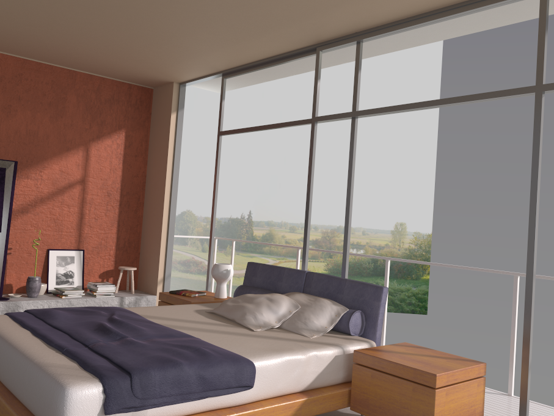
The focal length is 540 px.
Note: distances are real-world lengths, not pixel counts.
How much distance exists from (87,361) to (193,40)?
3.71 metres

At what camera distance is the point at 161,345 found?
3187mm

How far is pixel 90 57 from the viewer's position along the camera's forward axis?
21.2 ft

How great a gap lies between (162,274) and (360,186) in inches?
706

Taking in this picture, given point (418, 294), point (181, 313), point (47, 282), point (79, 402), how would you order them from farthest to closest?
point (418, 294) → point (47, 282) → point (181, 313) → point (79, 402)

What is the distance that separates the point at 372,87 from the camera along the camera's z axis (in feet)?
80.3

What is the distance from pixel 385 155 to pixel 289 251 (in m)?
6.12

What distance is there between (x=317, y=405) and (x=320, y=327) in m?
0.67

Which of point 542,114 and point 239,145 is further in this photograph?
point 239,145

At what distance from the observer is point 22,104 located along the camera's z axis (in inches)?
262

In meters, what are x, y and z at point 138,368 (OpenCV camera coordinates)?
(-0.68, 0.80, 2.71)

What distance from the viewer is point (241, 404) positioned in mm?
3099

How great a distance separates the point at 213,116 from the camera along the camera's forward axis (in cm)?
2432

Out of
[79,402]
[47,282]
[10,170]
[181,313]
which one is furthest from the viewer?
[47,282]

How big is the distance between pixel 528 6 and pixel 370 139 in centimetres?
2045

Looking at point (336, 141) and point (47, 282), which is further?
point (336, 141)

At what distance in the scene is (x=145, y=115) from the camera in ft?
25.3

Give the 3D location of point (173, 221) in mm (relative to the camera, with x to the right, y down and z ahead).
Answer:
(-1398, 181, 7370)

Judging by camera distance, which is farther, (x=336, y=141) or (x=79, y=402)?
(x=336, y=141)

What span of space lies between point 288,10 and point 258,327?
2619 millimetres

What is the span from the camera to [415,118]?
80.2ft

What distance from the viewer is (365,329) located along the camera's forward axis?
4.07m

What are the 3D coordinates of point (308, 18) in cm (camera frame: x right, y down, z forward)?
(27, -166, 470)
